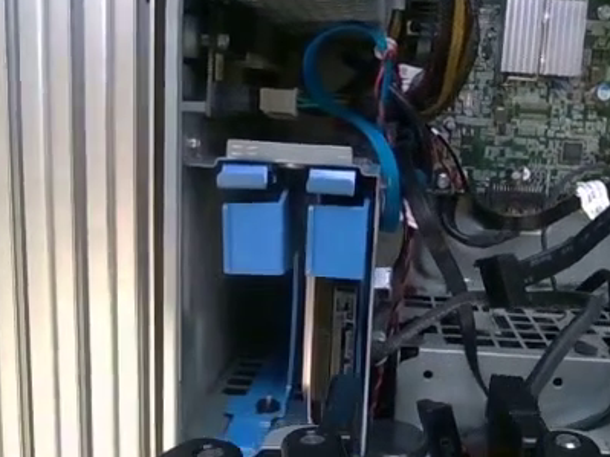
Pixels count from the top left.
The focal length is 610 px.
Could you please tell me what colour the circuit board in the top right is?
Green
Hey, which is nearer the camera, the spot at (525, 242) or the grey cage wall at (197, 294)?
the grey cage wall at (197, 294)
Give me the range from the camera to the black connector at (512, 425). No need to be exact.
about 5 inches
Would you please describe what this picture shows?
It shows the inside of an open computer case, with a drive bay holding blue plastic parts, a circuit board, and various cables, while dark gripper parts are visible along the bottom edge.
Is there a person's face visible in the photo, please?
No, there isn't.
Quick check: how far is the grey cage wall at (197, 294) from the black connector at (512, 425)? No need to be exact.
about 6 inches
